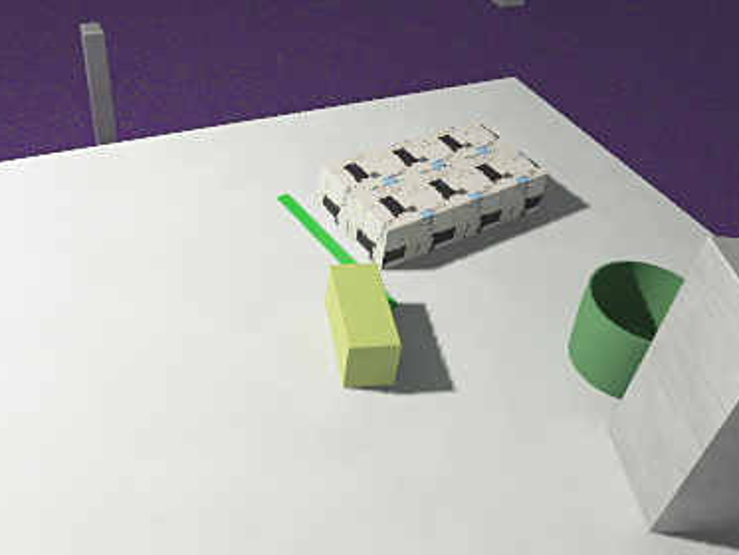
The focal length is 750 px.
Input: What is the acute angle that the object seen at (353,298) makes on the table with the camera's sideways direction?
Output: 79 deg
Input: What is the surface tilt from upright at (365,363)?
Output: 0 deg
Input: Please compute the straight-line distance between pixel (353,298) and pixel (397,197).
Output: 164 millimetres
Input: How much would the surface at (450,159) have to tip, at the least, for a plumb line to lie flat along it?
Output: 90 deg
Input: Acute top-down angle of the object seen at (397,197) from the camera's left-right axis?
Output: 35 deg
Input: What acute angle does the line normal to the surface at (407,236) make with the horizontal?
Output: 1 deg
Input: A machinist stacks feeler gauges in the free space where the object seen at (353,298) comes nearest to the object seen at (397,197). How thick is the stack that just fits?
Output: 48 millimetres
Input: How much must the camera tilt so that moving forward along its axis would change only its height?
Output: 47 deg
